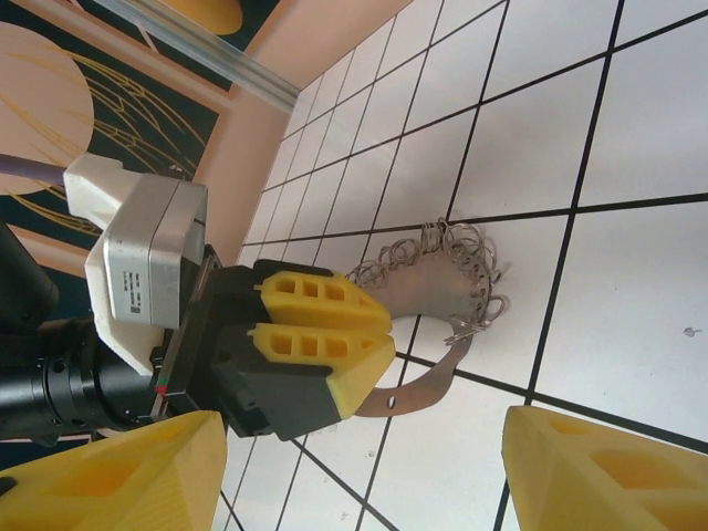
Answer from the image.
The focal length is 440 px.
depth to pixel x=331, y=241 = 18.5 in
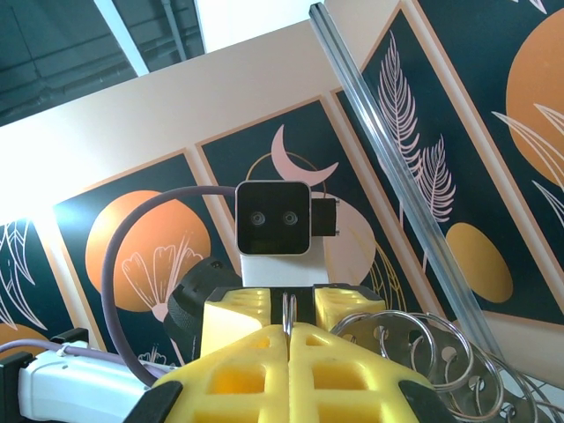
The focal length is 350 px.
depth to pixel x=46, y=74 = 99.9 in
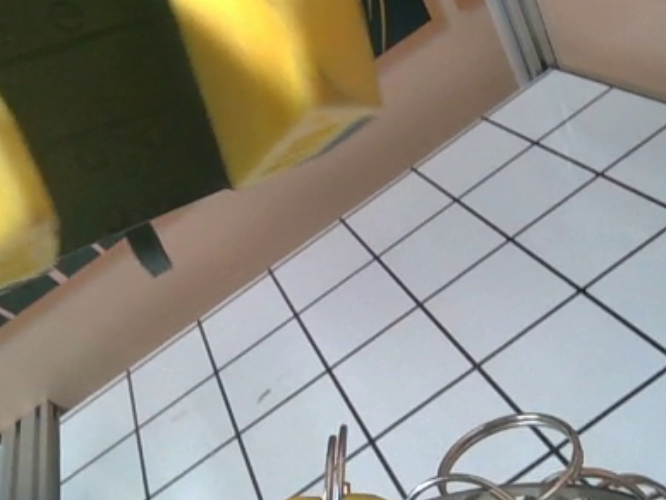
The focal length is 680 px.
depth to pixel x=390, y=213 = 29.0 in
